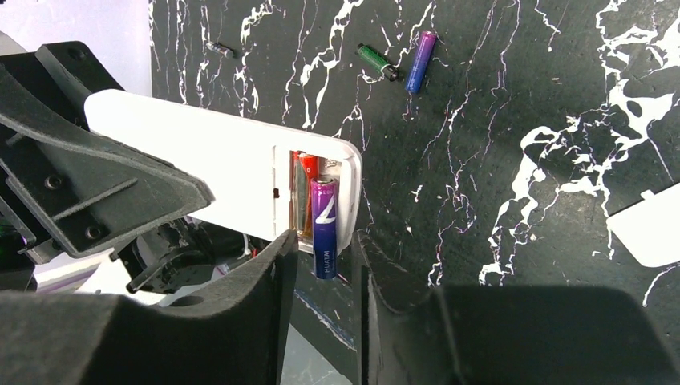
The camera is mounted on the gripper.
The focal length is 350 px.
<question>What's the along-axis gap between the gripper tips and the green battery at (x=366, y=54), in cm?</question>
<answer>18.4cm</answer>
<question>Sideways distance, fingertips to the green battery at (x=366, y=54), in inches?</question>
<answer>1.2in right</answer>
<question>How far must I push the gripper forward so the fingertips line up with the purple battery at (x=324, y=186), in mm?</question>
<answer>7mm</answer>
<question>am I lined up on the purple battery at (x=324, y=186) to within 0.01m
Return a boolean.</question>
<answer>false</answer>
